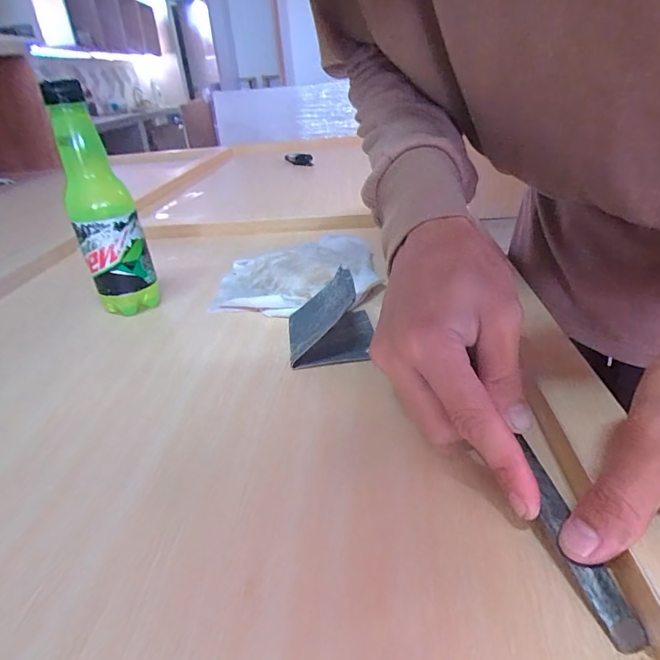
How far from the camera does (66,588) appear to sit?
0.642ft

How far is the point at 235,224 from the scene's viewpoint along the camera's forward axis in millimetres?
649

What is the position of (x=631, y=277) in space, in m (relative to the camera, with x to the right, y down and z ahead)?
(0.228, -0.040, 0.329)

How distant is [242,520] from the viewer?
0.22 meters

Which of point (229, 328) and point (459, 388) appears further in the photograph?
point (229, 328)

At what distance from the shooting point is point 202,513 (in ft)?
0.74

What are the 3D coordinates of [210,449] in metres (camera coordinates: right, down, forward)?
(-0.072, 0.072, 0.264)

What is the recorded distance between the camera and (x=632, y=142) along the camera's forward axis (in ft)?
0.69

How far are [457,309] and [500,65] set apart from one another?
0.14m

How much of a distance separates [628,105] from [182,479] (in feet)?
0.95

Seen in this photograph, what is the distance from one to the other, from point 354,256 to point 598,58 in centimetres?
29.7

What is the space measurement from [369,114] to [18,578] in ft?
1.19

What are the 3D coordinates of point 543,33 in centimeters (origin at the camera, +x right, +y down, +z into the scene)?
(10.1, -14.0, 20.5)

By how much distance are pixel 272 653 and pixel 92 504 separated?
12.9cm

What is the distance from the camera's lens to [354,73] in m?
0.36

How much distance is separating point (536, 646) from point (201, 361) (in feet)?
0.90

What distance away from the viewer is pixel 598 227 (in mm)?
342

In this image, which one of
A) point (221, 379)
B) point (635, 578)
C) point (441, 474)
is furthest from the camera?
point (221, 379)

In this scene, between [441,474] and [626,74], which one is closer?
[626,74]

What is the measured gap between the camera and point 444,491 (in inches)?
8.85

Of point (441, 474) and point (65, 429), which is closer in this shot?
point (441, 474)

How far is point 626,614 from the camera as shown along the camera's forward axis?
0.17 m

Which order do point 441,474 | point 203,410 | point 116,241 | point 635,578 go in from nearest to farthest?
point 635,578
point 441,474
point 203,410
point 116,241
